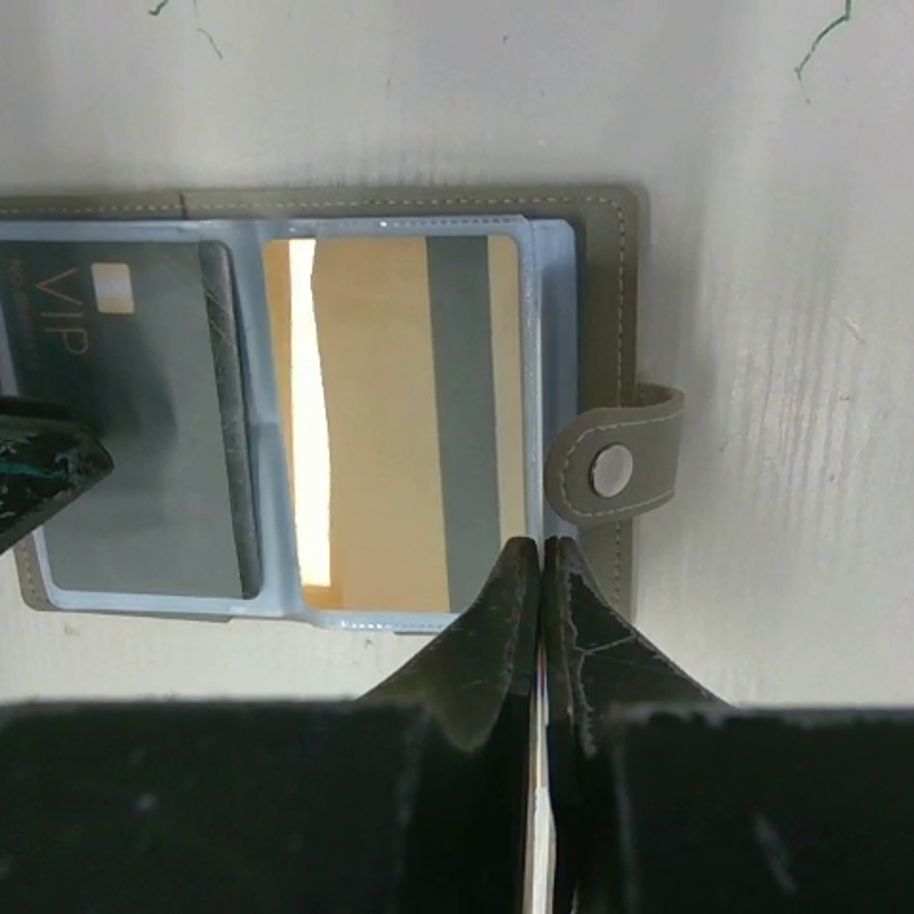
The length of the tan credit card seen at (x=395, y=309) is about 3 inches.
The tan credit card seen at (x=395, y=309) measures 2 inches across.
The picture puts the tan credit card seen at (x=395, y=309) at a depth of 7 inches.
